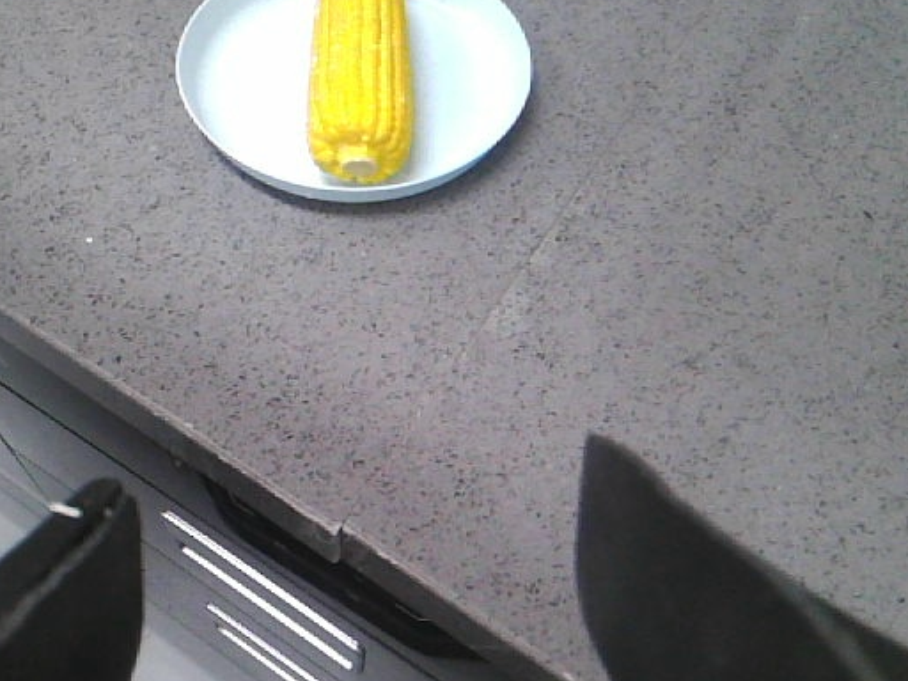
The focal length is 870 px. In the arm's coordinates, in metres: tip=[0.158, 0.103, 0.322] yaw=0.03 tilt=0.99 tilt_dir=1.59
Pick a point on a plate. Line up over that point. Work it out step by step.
Plate: pixel (243, 43)
Going straight down, the gripper lands: below the picture
Offset right in the picture ≈ -0.060 m
Offset up in the picture ≈ 0.356 m
Picture right, in the arm's axes = (cos(yaw), sin(yaw)) = (cos(0.03), sin(0.03)) = (1.000, 0.030)
Picture up, in the arm's axes = (-sin(yaw), cos(yaw)) = (-0.030, 1.000)
Move = offset right × picture right + offset up × picture up = -0.060 × (1.000, 0.030) + 0.356 × (-0.030, 1.000) = (-0.071, 0.354) m
New position = tip + move = (0.158, 0.103) + (-0.071, 0.354) = (0.087, 0.457) m
Distance to move = √((-0.071)² + 0.354²) = 0.361 m
Lined up already (within 0.02 m)? 0.361 ≥ 0.02, so no
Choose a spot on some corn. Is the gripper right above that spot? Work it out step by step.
Corn: pixel (362, 64)
Going straight down, the gripper lands: below the picture
Offset right in the picture ≈ 0.005 m
Offset up in the picture ≈ 0.288 m
Picture right, in the arm's axes = (cos(yaw), sin(yaw)) = (cos(0.03), sin(0.03)) = (1.000, 0.030)
Picture up, in the arm's axes = (-sin(yaw), cos(yaw)) = (-0.030, 1.000)
Move = offset right × picture right + offset up × picture up = 0.005 × (1.000, 0.030) + 0.288 × (-0.030, 1.000) = (-0.004, 0.288) m
New position = tip + move = (0.158, 0.103) + (-0.004, 0.288) = (0.154, 0.391) m
Distance to move = √((-0.004)² + 0.288²) = 0.288 m
Lined up (within 0.02 m)? 0.288 ≥ 0.02, so no
